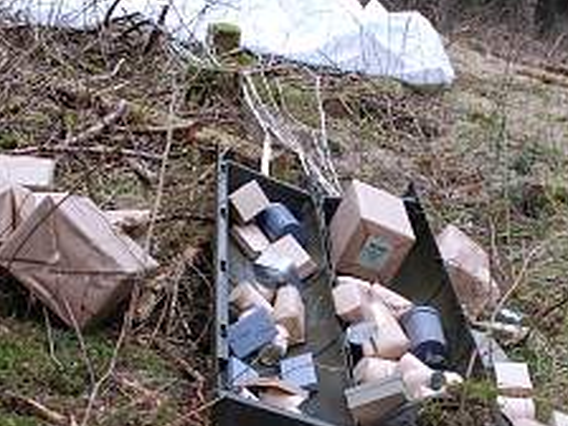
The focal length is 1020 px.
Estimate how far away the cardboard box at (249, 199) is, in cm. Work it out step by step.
Edge pixels: (233, 212), (264, 191)
Real span ≈ 12.8 cm
Span in pixels = √((264 − 233)² + (212 − 191)²) = 37 px
Distance from the camera = focal length × real span ÷ span in pixels = 1020 × 12.8 ÷ 37 = 352.9 cm
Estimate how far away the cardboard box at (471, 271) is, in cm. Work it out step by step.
Edge pixels: (451, 223), (487, 314)
Real span ≈ 35.4 cm
Span in pixels = √((487 − 451)² + (314 − 223)²) = 98 px
Distance from the camera = focal length × real span ÷ span in pixels = 1020 × 35.4 ÷ 98 = 368.4 cm
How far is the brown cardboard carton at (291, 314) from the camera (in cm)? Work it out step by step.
Edge pixels: (288, 284), (290, 345)
Real span ≈ 18.9 cm
Span in pixels = √((290 − 288)² + (345 − 284)²) = 61 px
Distance from the camera = focal length × real span ÷ span in pixels = 1020 × 18.9 ÷ 61 = 316.0 cm
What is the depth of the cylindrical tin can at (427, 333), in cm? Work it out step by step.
Edge pixels: (416, 305), (435, 369)
Real span ≈ 20.8 cm
Span in pixels = √((435 − 416)² + (369 − 305)²) = 67 px
Distance from the camera = focal length × real span ÷ span in pixels = 1020 × 20.8 ÷ 67 = 316.7 cm
